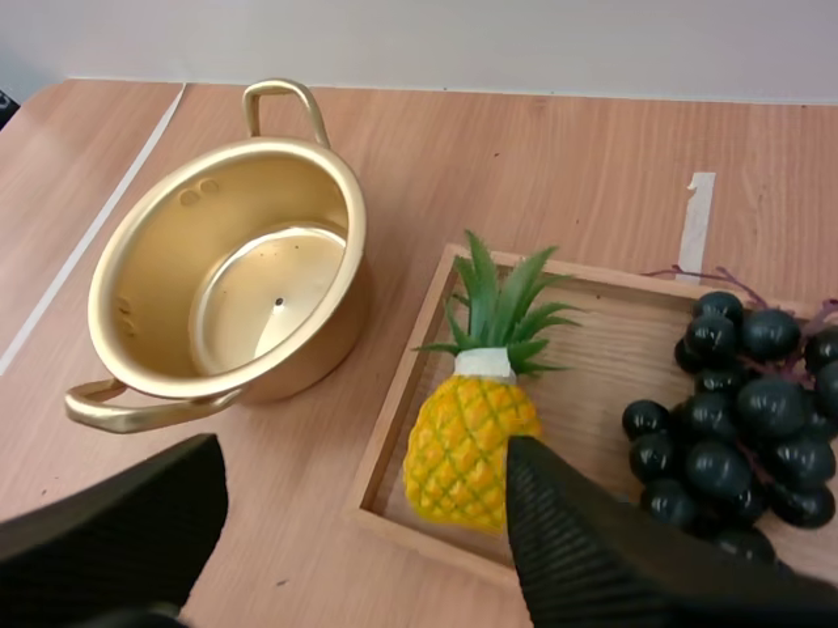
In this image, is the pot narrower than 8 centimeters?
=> No.
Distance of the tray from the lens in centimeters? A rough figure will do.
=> Somewhere near 25 centimeters.
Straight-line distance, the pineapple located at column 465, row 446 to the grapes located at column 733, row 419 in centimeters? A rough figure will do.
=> About 10 centimeters, straight-line.
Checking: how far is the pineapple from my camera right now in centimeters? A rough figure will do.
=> Roughly 20 centimeters from the viewpoint.
